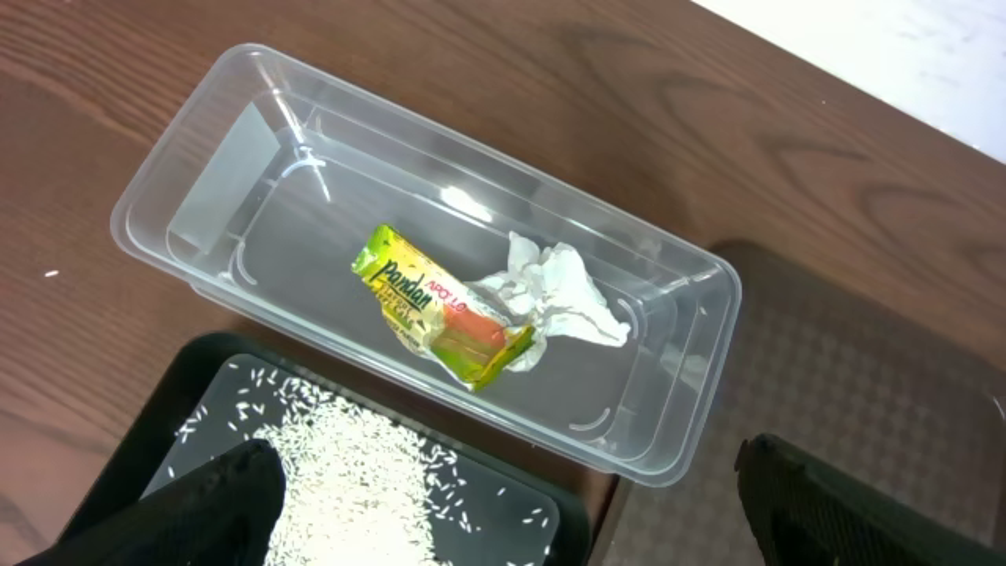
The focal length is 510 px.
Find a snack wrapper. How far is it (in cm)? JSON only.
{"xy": [436, 308], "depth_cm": 34.1}
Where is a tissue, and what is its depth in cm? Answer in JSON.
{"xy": [554, 294], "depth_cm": 33.9}
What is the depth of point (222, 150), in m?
0.302
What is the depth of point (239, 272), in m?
0.354
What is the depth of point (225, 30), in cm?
40.3
